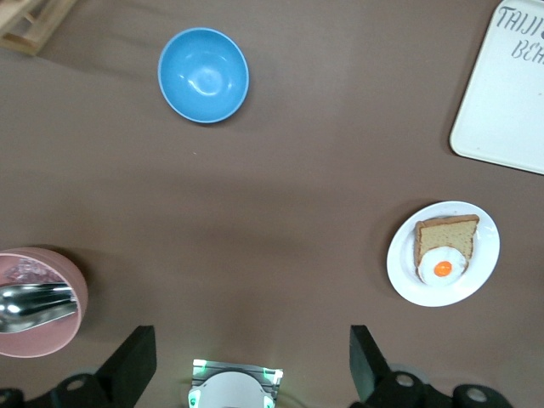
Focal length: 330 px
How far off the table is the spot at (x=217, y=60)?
0.7 in
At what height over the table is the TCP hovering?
17.7 in
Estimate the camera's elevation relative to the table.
23.2 in
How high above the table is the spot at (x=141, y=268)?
0.0 in
